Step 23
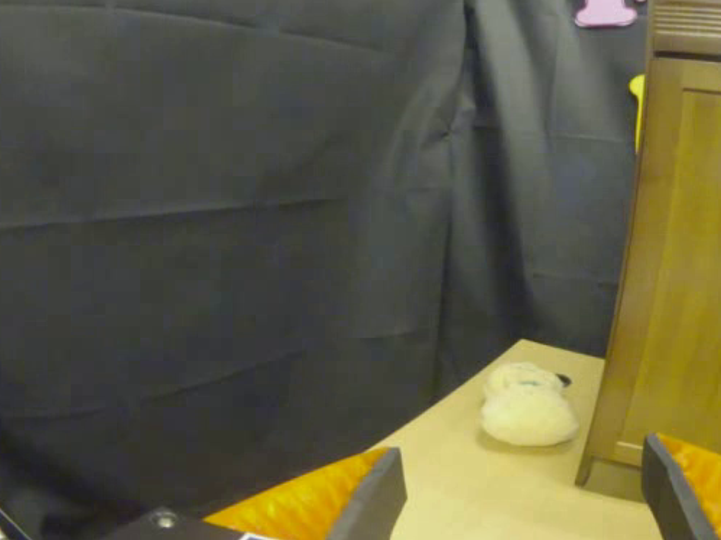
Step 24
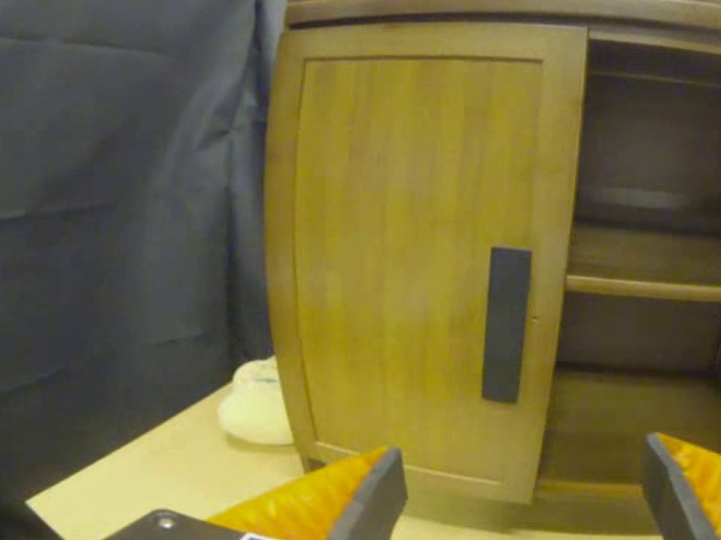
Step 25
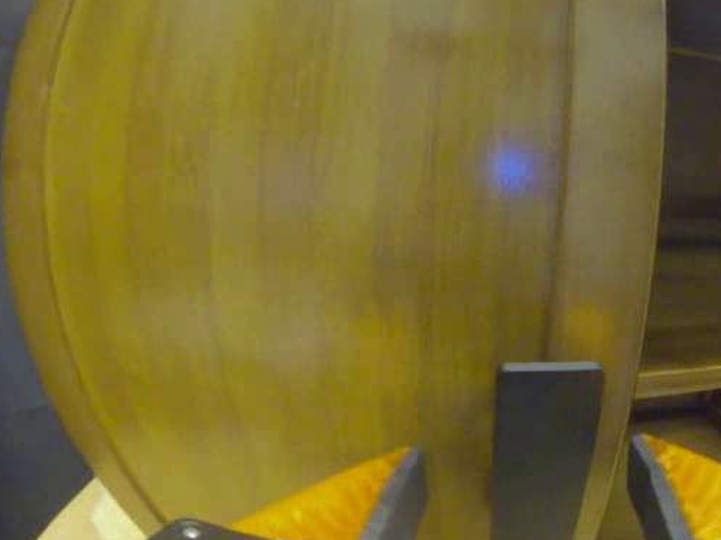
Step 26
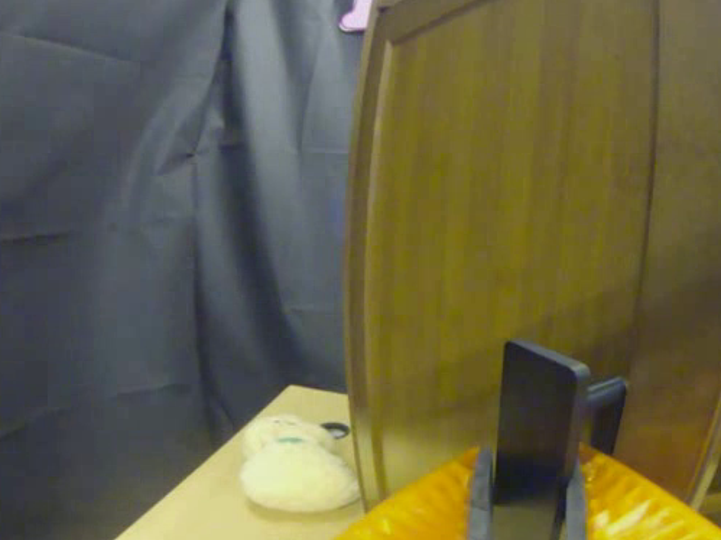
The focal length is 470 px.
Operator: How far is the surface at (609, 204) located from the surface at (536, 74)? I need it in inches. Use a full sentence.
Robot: The Euclidean distance from the surface at (609, 204) to the surface at (536, 74) measures 2.8 inches.
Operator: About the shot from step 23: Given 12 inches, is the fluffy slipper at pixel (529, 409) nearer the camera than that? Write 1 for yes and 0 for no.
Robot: 0
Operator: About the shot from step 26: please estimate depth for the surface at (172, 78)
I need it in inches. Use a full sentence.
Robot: The surface at (172, 78) appears at a camera distance of 38.9 inches.
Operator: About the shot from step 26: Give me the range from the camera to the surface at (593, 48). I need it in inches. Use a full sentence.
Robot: Seen from the camera, the surface at (593, 48) lies at a depth of 5.2 inches.
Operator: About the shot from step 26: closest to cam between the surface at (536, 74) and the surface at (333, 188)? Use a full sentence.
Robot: Of the surface at (536, 74) and the surface at (333, 188), nearest the camera position is the surface at (536, 74).
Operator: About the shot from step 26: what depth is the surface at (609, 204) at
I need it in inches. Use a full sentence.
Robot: Along the camera's viewing axis, the surface at (609, 204) is 5.4 inches out.
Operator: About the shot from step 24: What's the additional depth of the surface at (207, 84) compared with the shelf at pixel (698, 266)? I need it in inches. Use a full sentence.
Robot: The range offset of the surface at (207, 84) beyond the shelf at pixel (698, 266) is 30.9 inches.
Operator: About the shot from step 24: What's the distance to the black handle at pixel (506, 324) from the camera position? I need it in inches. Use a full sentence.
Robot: The black handle at pixel (506, 324) is at a depth of 13.6 inches.
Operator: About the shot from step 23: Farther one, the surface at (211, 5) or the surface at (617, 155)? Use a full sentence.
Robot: For the surface at (211, 5) versus the surface at (617, 155), the deeper object is the surface at (617, 155).
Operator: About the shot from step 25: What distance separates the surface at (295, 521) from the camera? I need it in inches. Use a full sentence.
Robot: Measured from the camera, the surface at (295, 521) is 3.9 inches away.
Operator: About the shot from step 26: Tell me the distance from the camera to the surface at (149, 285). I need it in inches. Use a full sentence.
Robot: The distance between the lens and the surface at (149, 285) is 38.0 inches.
